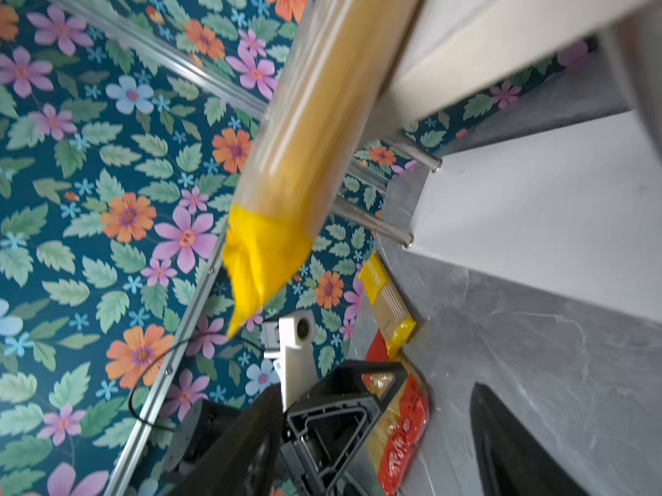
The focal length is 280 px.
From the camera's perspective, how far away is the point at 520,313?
35.6 centimetres

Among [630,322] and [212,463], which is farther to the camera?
[630,322]

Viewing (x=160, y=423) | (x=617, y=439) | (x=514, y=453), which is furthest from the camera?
(x=160, y=423)

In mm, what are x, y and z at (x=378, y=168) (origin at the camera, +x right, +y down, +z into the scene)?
(164, -250, 900)

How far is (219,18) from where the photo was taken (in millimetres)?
607

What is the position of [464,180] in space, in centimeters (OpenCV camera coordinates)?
(23.6, -11.1, 45.4)

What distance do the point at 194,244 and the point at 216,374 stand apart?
0.30m

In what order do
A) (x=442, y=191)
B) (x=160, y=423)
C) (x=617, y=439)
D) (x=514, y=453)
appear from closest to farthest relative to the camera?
(x=514, y=453), (x=617, y=439), (x=442, y=191), (x=160, y=423)

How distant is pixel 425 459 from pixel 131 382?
606 mm

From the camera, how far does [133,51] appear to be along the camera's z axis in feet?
2.44

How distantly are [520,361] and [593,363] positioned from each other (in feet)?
0.27

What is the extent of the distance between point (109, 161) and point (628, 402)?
96.0cm

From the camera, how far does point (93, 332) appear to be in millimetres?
653

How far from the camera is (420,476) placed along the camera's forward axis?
42.6cm

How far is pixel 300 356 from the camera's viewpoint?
0.970 ft

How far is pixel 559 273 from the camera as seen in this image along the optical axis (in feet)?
0.87

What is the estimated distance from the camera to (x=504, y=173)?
0.38m

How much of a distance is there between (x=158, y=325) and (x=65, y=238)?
23.9 centimetres

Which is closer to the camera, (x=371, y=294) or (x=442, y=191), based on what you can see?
(x=442, y=191)

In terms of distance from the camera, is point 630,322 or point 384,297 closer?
point 630,322

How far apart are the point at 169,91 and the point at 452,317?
837 millimetres

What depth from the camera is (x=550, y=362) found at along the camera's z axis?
0.997 ft

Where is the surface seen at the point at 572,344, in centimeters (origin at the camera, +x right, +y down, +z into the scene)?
(28.1, 10.6, 28.6)
